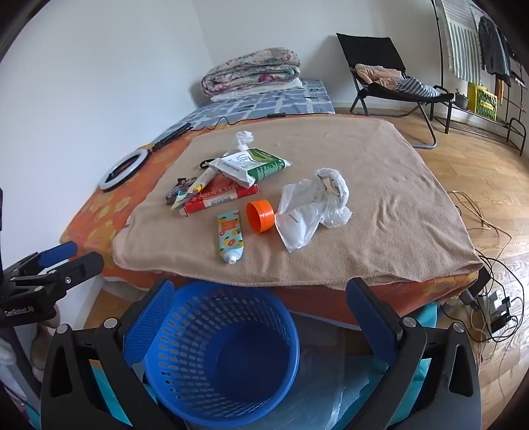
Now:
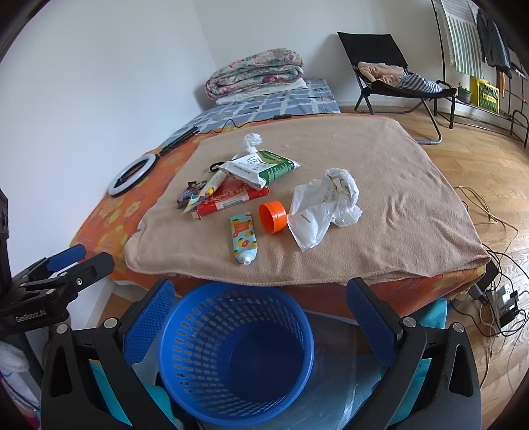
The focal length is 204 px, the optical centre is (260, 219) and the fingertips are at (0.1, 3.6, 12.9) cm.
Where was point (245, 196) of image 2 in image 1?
[234, 194]
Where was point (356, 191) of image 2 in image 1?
[346, 192]
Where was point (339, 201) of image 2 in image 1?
[329, 202]
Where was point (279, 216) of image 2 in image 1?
[267, 216]
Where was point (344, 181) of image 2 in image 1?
[334, 181]
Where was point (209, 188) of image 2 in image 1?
[198, 185]
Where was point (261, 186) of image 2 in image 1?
[250, 185]
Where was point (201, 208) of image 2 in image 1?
[188, 205]
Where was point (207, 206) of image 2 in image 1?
[195, 203]
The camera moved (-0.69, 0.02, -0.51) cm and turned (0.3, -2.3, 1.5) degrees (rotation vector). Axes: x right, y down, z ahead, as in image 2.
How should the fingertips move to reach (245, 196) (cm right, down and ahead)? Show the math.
Same point in image 1: (234, 194)
Lens distortion: small
With the camera's turn undone = (234, 194) rotated by (-0.3, 2.3, -1.5) degrees = (242, 196)
Shift in x = 242 - 245 = -3 px, too small to triangulate
Depth ≈ 34.9 cm
Right of the camera = (x - centre x) × depth / focal length = (245 - 260) × 34.9 / 204 = -2.6 cm
Down from the camera = (y - centre y) × depth / focal length = (196 - 219) × 34.9 / 204 = -3.9 cm
Offset = (right, down, depth) - fingertips = (-2.6, -3.9, 34.9) - (0.1, 3.6, 12.9) = (-2.7, -7.5, 22.0) cm
Between the fingers? no
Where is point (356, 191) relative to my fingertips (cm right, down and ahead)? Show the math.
Same point in image 1: (346, 192)
Lens distortion: small
With the camera's turn undone = (346, 192) rotated by (-0.3, 2.3, -1.5) degrees = (355, 190)
Shift in x = 355 - 356 = -1 px, too small to triangulate
Depth ≈ 24.6 cm
Right of the camera ≈ 12.7 cm
Down from the camera ≈ -3.8 cm
Offset = (right, down, depth) - fingertips = (12.7, -3.8, 24.6) - (0.1, 3.6, 12.9) = (12.6, -7.4, 11.7) cm
Between the fingers? no
